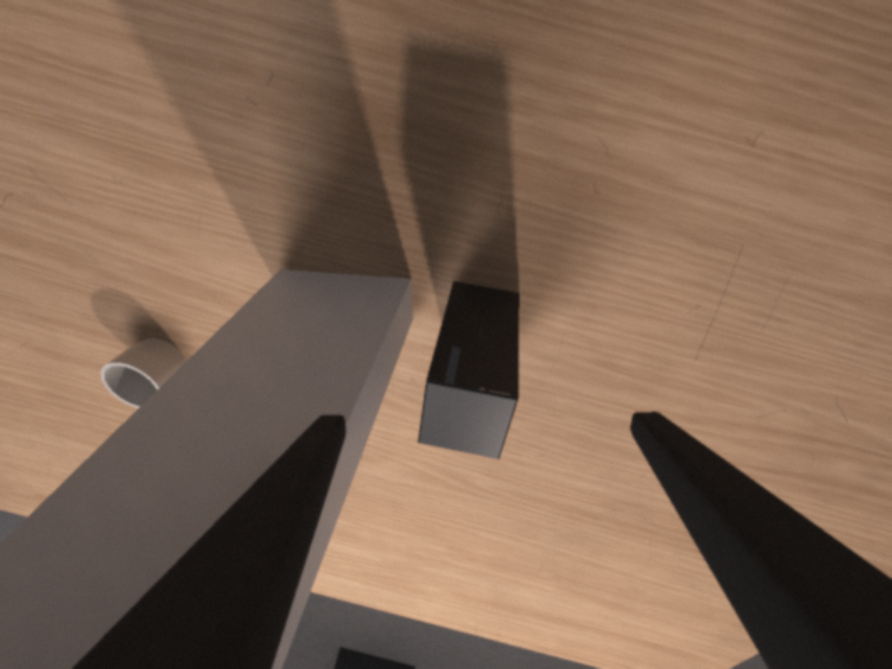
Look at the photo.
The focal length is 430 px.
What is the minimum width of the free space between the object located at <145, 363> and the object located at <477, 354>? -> Around 0.152 meters.
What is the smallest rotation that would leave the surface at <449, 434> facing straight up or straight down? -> Around 0 degrees.
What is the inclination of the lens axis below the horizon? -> Around 54 degrees.
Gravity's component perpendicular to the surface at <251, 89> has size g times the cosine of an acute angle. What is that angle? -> Around 0 degrees.
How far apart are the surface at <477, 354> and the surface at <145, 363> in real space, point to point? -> Around 0.184 meters.
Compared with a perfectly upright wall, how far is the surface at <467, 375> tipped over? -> Around 0 degrees.
